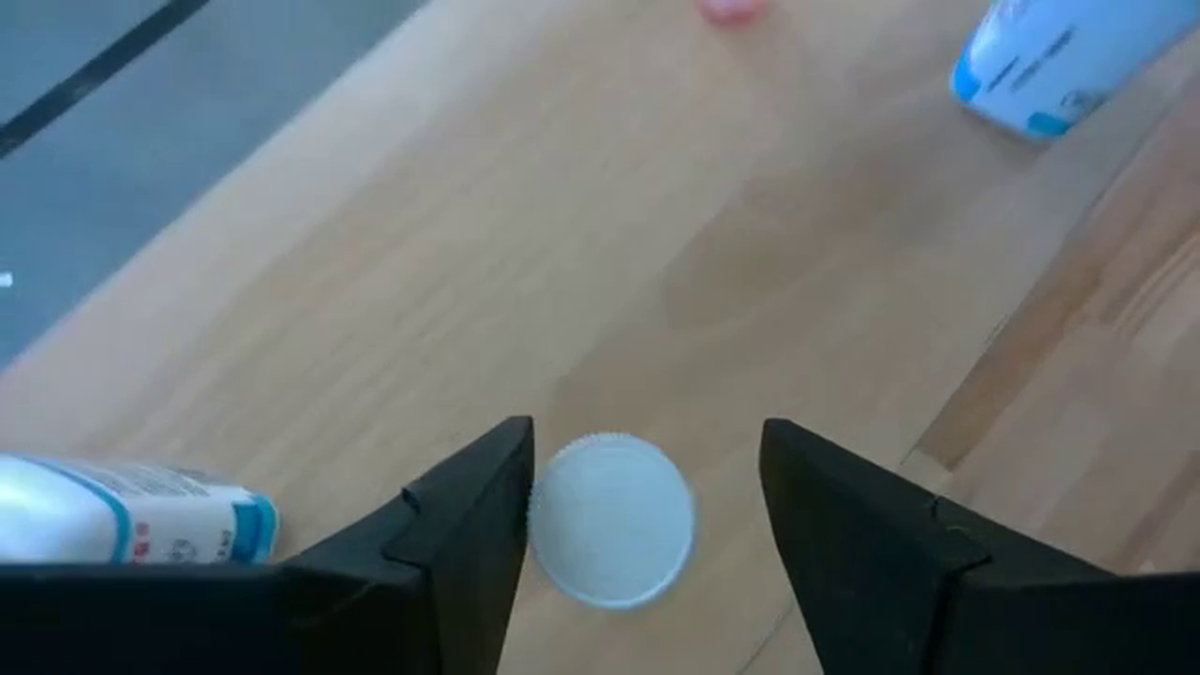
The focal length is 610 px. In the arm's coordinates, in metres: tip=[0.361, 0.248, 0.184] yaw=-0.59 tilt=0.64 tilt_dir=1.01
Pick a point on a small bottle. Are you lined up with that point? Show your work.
Small bottle: pixel (89, 512)
Spot straight below the gripper: (660, 449)
Gap right in the picture ~ -0.094 m
Gap up in the picture ~ -0.011 m
Picture right, in the arm's axes = (cos(yaw), sin(yaw)) = (cos(-0.59), sin(-0.59)) = (0.831, -0.556)
Picture up, in the arm's axes = (-sin(yaw), cos(yaw)) = (0.556, 0.831)
Move = gap right * picture right + gap up * picture up = -0.094 * (0.831, -0.556) + (-0.011) * (0.556, 0.831) = (-0.084, 0.043) m
Target = tip + move = (0.361, 0.248) + (-0.084, 0.043) = (0.277, 0.291) m
Length of the move = sqrt((-0.084)**2 + 0.043**2) = 0.094 m
Lined up (within 0.02 m)? 0.094 >= 0.02, so no
